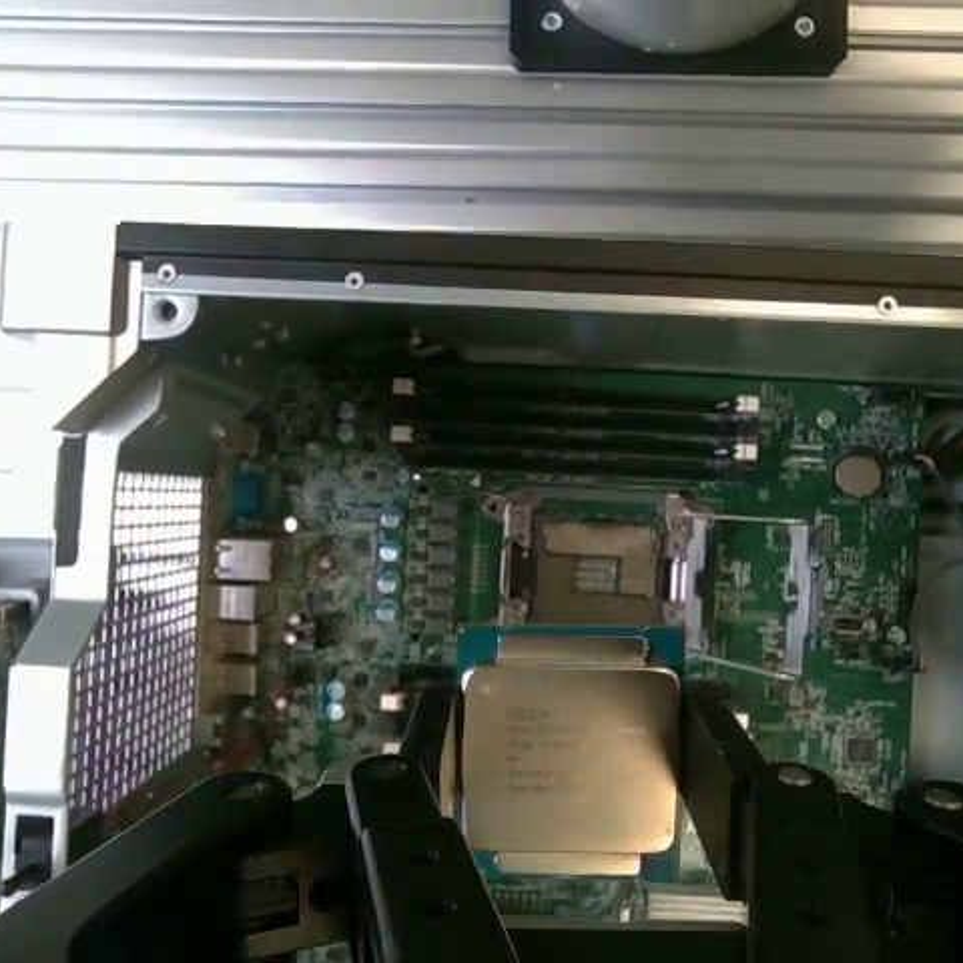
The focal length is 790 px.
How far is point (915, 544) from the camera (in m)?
0.352
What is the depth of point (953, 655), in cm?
36.2
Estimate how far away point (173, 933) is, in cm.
8.2
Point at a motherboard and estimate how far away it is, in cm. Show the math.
Pixel: (418, 506)
Edge pixels: (211, 570), (912, 588)
Apparent size = sqrt((912 - 211)^2 + (588 - 570)^2) = 701 px
Actual size ≈ 30.6 cm
Depth = focal length * actual size / apparent size = 790 * 30.6 / 701 = 34.5 cm
